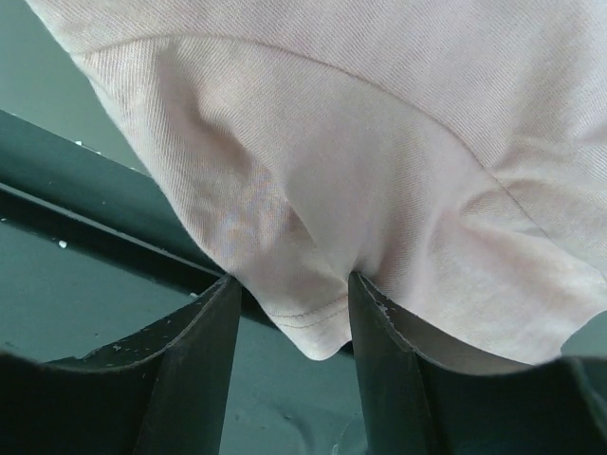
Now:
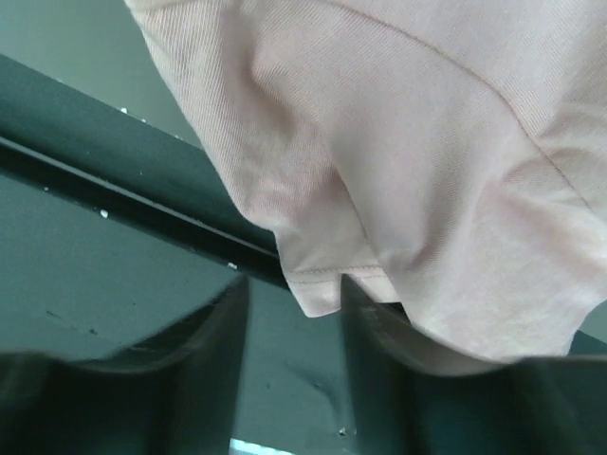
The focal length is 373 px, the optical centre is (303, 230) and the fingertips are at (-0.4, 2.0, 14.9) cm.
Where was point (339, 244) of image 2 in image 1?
[301, 279]
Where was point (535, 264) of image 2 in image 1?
[502, 295]
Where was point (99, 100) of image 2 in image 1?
[54, 134]
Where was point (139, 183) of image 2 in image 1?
[103, 212]
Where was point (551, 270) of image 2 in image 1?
[519, 300]
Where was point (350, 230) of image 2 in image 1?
[311, 264]
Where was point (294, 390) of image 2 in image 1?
[264, 422]
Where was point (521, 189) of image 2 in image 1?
[481, 219]
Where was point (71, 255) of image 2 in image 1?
[30, 285]
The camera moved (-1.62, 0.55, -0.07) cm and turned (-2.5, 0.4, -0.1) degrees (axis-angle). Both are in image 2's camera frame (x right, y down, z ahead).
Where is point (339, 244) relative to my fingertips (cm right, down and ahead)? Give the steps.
Match in image 1: (301, 279)
Lens distortion: small
With the camera's turn undone = (301, 279) rotated by (2.5, -0.4, 0.1) degrees = (298, 263)
Shift in x = 298 − 339 = -41 px
Pixels from centre = 298 − 303 = -5 px
Depth = (focal length × move right − pixels from centre × move ahead) ÷ shift = (373 × (-1.62) − (-5) × (-0.07)) ÷ (-41) = (-604.26 − 0.35) ÷ (-41) = -604.61 ÷ (-41) = 14.7 cm
Right of the camera = (x − centre x) × depth ÷ focal length = (339 − 303) × 14.7 ÷ 373 = 1.4 cm
Down from the camera = (y − centre y) × depth ÷ focal length = (244 − 230) × 14.7 ÷ 373 = 0.6 cm
Offset = (right, down, depth) − fingertips = (1.4, 0.6, 14.7) − (-0.4, 2.0, 14.9) = (1.8, -1.4, -0.2) cm
Between the fingers? maybe
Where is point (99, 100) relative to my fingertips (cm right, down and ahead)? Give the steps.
Match in image 1: (54, 134)
Lens distortion: small
With the camera's turn undone = (54, 134) rotated by (2.5, -0.4, 0.1) degrees = (47, 115)
Shift in x = 47 − 99 = -52 px
Pixels from centre = 47 − 303 = -256 px
Depth = (focal length × move right − pixels from centre × move ahead) ÷ shift = (373 × (-1.62) − (-256) × (-0.07)) ÷ (-52) = (-604.26 − 17.92) ÷ (-52) = -622.18 ÷ (-52) = 12.0 cm
Right of the camera = (x − centre x) × depth ÷ focal length = (99 − 303) × 12.0 ÷ 373 = -6.6 cm
Down from the camera = (y − centre y) × depth ÷ focal length = (100 − 230) × 12.0 ÷ 373 = -4.2 cm
Offset = (right, down, depth) − fingertips = (-6.6, -4.2, 12.0) − (-0.4, 2.0, 14.9) = (-6.2, -6.2, -2.9) cm
Between the fingers? no
